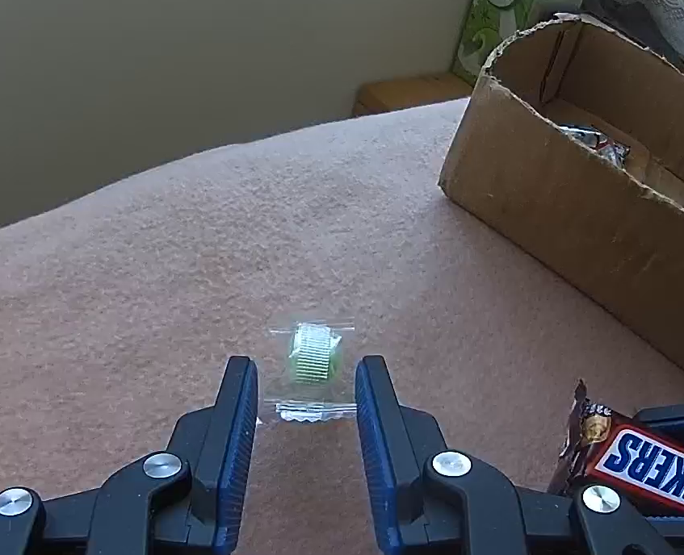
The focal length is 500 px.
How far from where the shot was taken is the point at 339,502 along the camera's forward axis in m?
0.127

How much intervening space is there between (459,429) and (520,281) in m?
0.071

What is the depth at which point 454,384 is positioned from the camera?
0.156 metres

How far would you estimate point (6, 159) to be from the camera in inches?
18.78

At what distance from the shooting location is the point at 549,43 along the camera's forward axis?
23.7 centimetres

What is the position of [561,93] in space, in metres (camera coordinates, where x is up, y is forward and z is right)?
(0.119, 0.292, 0.149)

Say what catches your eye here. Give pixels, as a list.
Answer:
- clear-wrapped green candy (312, 365)

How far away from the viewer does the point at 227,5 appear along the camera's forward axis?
1.716 ft

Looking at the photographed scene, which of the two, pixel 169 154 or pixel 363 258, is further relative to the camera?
pixel 169 154

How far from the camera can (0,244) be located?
0.158m

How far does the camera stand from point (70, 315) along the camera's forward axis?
0.477 ft

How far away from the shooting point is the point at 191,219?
180mm

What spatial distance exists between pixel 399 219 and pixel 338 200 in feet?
0.084

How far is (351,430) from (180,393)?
5.1 centimetres

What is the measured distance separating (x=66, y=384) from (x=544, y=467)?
0.491 feet

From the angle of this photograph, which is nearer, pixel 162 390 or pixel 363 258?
pixel 162 390

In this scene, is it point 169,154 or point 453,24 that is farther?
point 453,24

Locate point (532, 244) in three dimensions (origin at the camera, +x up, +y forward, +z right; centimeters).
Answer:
(1.2, 19.3, 7.8)
